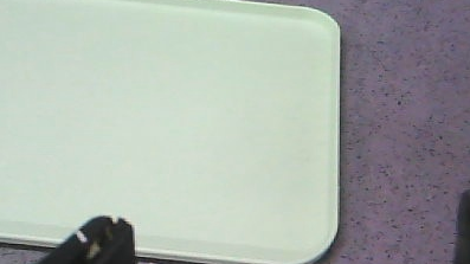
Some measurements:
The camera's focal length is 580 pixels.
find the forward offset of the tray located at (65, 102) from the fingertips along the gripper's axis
29.6 cm

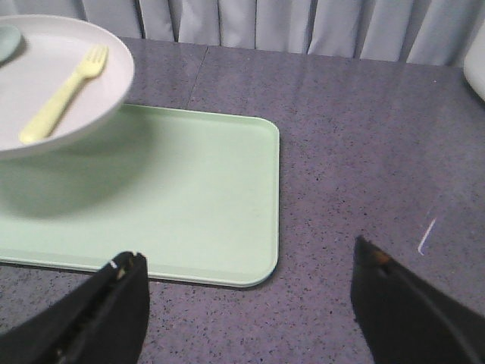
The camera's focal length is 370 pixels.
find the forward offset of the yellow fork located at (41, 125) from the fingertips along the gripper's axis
27.2 cm

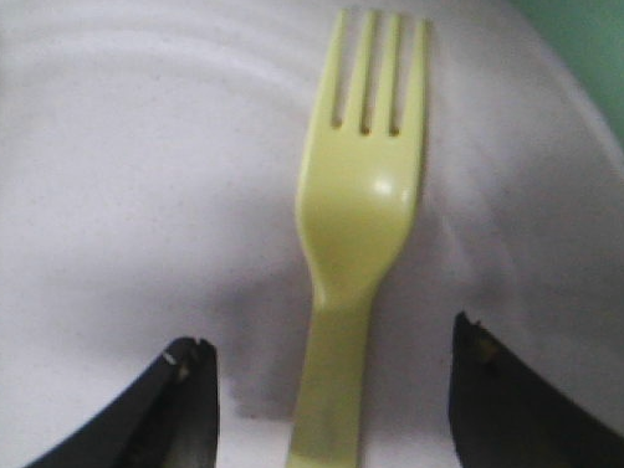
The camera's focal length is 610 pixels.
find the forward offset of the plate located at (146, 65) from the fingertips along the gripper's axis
3.7 cm

